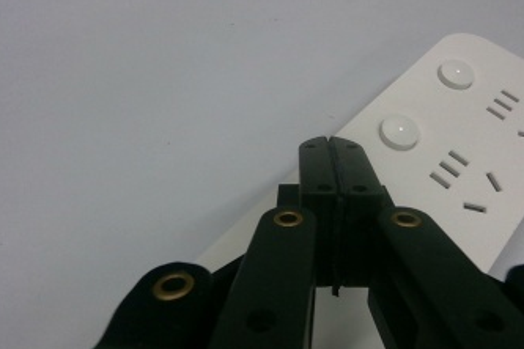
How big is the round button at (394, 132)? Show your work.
Physical size ~ 1.5 cm
Endpoints: (380, 132), (419, 132)
Apparent size = 419 - 380 = 39 px
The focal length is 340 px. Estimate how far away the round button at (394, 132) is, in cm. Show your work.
Depth = focal length * physical size / apparent size = 340 * 1.5 / 39 = 13.1 cm
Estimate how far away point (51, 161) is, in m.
0.153
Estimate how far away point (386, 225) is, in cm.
7.6
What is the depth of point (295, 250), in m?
0.067
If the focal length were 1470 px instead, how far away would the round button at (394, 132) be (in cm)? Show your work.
Depth = focal length * physical size / apparent size = 1470 * 1.5 / 39 = 56.5 cm
